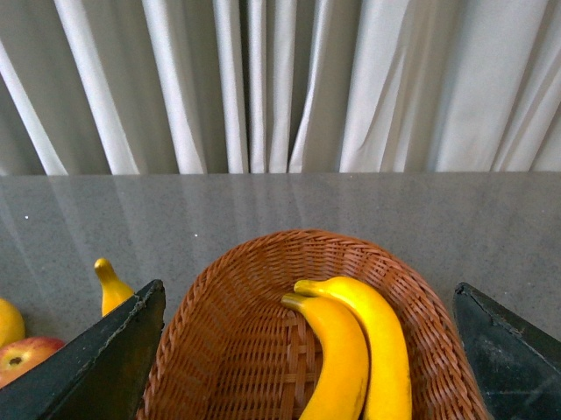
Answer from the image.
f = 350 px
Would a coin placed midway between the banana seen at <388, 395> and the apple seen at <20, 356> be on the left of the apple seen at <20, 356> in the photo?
No
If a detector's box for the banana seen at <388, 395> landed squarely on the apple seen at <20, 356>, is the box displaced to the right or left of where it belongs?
Left
